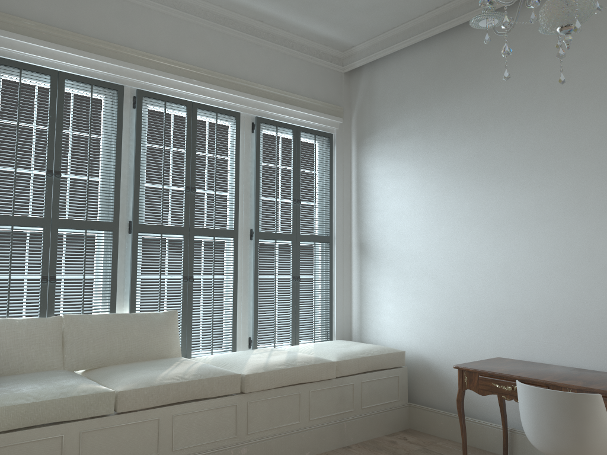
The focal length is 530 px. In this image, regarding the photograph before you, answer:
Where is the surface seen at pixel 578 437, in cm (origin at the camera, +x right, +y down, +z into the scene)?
(123, 94, 236)

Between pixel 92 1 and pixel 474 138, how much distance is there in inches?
115

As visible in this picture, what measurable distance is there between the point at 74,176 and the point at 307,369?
2.03 meters

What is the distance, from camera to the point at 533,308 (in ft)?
11.8

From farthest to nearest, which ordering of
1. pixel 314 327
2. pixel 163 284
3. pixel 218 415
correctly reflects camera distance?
pixel 314 327
pixel 163 284
pixel 218 415

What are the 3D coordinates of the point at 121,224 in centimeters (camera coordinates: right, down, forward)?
(-127, -2, 366)

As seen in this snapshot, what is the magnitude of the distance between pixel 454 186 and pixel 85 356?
9.56ft

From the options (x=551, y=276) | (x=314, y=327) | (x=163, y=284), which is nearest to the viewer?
(x=551, y=276)

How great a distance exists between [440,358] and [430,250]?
86 cm

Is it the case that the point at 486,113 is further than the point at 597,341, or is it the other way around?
the point at 486,113

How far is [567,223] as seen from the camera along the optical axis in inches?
135

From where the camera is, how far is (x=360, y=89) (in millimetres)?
5013

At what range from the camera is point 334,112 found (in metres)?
4.97

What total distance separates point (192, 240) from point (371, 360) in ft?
5.37

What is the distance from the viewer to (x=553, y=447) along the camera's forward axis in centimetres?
243

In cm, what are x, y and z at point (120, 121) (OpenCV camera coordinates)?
(-127, -74, 365)

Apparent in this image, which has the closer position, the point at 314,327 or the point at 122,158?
the point at 122,158

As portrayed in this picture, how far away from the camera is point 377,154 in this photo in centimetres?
479

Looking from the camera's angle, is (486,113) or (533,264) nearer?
(533,264)

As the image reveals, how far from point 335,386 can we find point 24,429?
2.00 meters

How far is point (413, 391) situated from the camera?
4321 millimetres

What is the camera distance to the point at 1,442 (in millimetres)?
2435

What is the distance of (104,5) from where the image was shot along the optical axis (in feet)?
12.0
